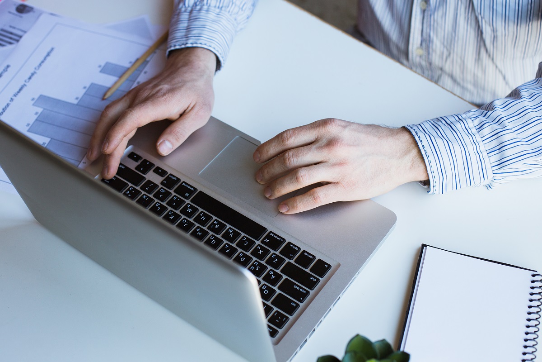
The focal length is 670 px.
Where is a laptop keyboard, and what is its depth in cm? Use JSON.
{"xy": [228, 237], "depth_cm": 67.9}
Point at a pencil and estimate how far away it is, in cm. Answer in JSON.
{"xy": [135, 65], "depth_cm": 83.9}
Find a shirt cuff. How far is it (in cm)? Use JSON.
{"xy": [452, 152], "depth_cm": 71.5}
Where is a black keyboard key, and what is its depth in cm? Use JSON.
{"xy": [229, 216], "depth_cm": 69.4}
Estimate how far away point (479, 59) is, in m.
0.88
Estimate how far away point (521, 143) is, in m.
0.71
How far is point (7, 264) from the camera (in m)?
0.69
